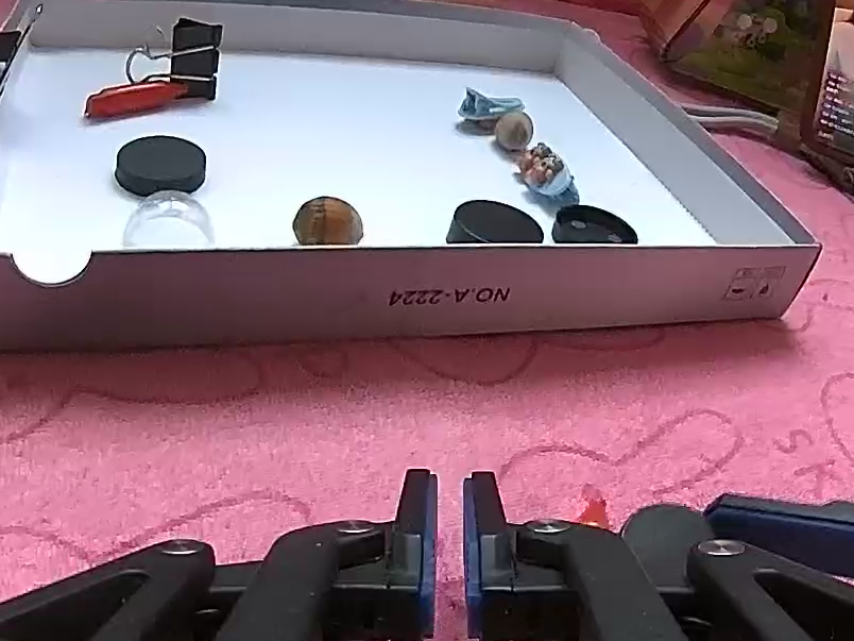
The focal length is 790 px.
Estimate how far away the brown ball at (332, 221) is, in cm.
26.3
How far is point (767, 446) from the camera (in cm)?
24.2
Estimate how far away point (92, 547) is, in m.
0.159
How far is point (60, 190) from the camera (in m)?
0.254
